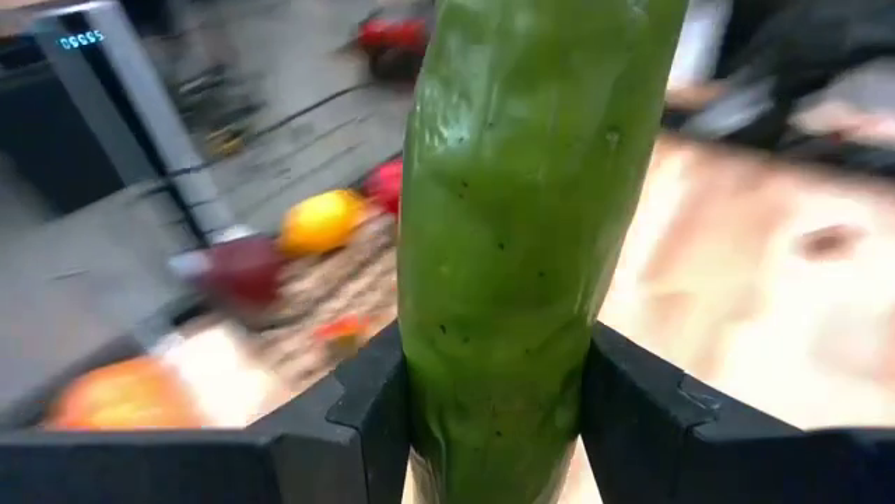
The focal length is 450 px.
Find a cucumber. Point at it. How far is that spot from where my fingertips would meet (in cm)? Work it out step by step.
Where the fingertips would meet: at (493, 335), depth ≈ 11.0 cm
Cucumber: at (533, 128), depth ≈ 6.6 cm
Ahead = object depth - fingertip depth = 6.6 - 11.0 = -4.4 cm
Right of the fingertips ≈ 0.2 cm
Down from the fingertips ≈ -3.8 cm
Total distance = √(ahead² + right² + down²) = √((-4.4)² + 0.2² + (-3.8)²) = 5.8 cm
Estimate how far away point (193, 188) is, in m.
0.398
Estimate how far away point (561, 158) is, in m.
0.067
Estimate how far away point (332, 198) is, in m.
0.461
